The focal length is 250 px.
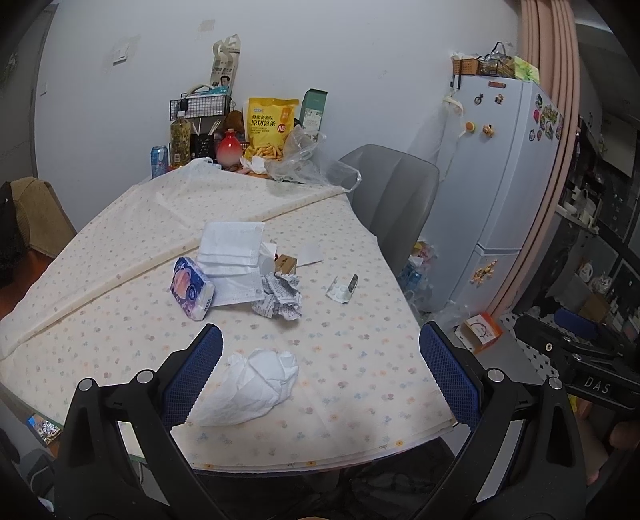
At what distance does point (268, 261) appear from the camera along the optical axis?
304mm

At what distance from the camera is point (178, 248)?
35.9 cm

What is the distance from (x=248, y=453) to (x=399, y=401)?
0.163m

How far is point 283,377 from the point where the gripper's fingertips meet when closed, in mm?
107

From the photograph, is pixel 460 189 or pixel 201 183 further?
pixel 460 189

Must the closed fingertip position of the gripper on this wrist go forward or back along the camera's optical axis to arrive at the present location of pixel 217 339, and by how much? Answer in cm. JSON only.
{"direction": "back", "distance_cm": 2.6}

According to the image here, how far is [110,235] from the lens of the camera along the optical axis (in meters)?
0.375

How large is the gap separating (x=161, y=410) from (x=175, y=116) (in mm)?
1097

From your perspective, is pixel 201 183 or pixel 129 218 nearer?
pixel 129 218

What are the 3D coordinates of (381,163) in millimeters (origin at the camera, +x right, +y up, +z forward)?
(248, 376, 932)

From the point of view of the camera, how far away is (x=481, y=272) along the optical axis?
1071 mm

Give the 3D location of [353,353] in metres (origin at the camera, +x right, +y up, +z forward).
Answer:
(0.040, -0.115, 0.274)

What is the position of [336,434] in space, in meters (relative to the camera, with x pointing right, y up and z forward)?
(0.015, -0.168, 0.187)

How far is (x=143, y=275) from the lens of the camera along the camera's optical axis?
0.312 metres

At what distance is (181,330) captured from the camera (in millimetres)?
255

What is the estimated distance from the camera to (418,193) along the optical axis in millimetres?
775

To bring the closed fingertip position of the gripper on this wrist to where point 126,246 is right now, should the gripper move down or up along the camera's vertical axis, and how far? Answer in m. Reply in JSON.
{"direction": "up", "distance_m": 0.054}

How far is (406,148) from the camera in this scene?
3.973 ft

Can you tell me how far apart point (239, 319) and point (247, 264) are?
0.074 m

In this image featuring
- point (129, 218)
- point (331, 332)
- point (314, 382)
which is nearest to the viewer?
point (314, 382)

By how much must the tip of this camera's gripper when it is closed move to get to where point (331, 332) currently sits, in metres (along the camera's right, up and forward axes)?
(0.014, -0.060, 0.168)

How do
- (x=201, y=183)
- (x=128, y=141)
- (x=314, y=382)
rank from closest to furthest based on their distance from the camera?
(x=314, y=382) → (x=201, y=183) → (x=128, y=141)

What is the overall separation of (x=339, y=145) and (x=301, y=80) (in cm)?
38.4

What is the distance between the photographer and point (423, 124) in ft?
3.739

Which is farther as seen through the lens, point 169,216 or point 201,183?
point 201,183

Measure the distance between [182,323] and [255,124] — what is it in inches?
32.59

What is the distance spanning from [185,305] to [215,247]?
85 millimetres
